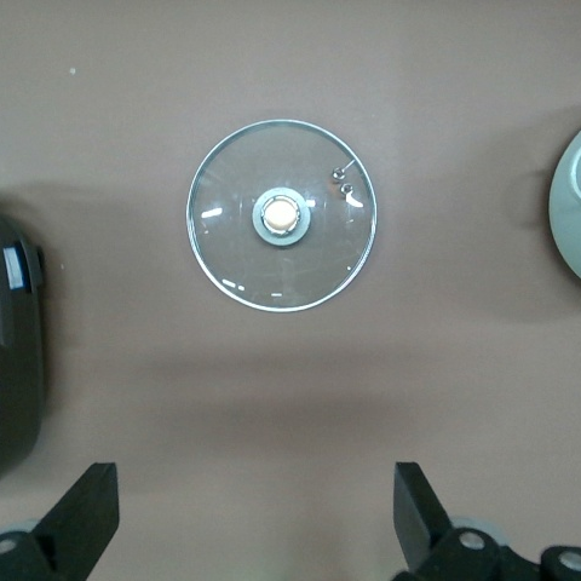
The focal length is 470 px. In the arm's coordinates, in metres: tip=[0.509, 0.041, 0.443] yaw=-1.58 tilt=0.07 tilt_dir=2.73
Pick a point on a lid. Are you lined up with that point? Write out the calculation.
Lid: pixel (280, 216)
Where the gripper would land: (288, 290)
Error right in the picture ≈ -0.007 m
Error up in the picture ≈ 0.095 m
Picture right, in the arm's axes = (cos(yaw), sin(yaw)) = (cos(-1.58), sin(-1.58)) = (-0.009, -1.000)
Picture up, in the arm's axes = (-sin(yaw), cos(yaw)) = (1.000, -0.009)
Move = error right * picture right + error up * picture up = -0.007 * (-0.009, -1.000) + 0.095 * (1.000, -0.009) = (0.095, 0.006) m
New position = tip + move = (0.509, 0.041) + (0.095, 0.006) = (0.604, 0.047) m
Distance to move = sqrt(0.095^2 + 0.006^2) = 0.095 m
Lined up (within 0.02 m)? 0.095 >= 0.02, so no
